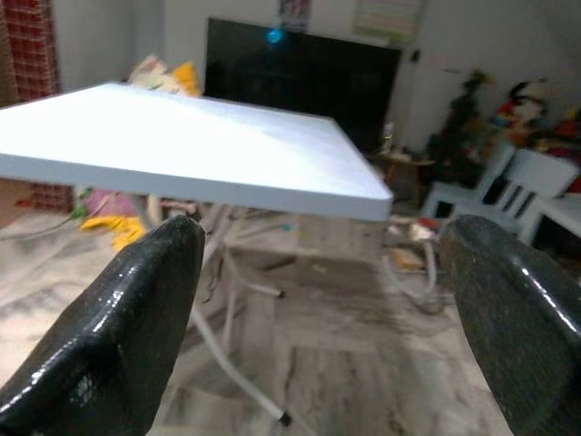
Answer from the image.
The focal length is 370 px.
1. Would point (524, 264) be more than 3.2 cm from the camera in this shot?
Yes.
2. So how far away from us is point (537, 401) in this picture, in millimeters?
Roughly 66 mm.
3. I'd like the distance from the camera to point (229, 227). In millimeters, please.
Roughly 861 mm.
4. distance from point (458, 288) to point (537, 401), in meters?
Roughly 0.030 m.
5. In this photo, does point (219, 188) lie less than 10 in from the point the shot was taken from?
No.
